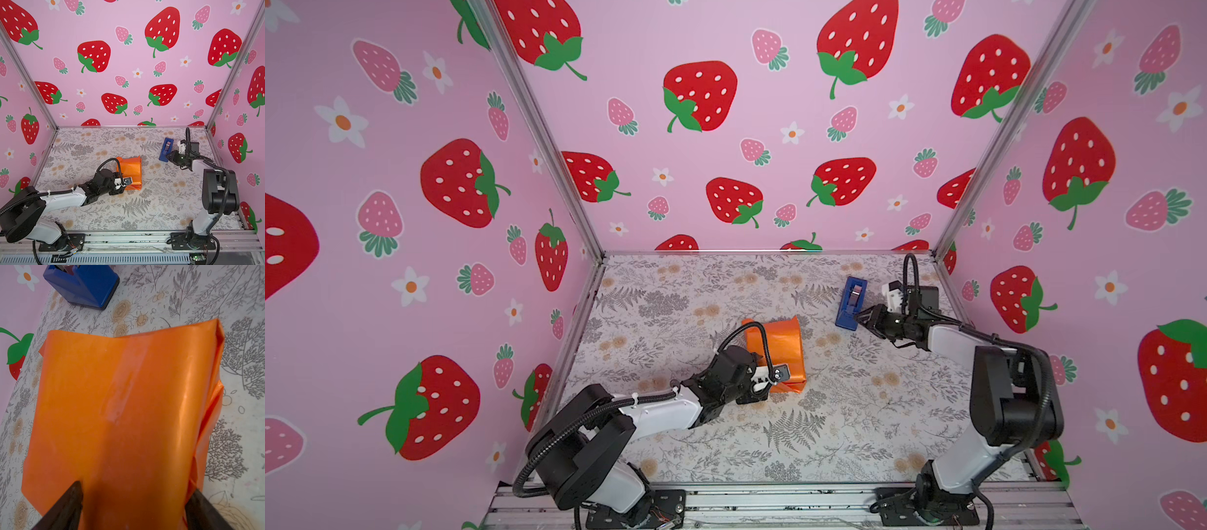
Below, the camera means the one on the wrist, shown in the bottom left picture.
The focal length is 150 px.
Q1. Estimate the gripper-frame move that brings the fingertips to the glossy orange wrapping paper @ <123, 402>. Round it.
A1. 0.01 meters left, 0.05 meters up, 0.02 meters forward

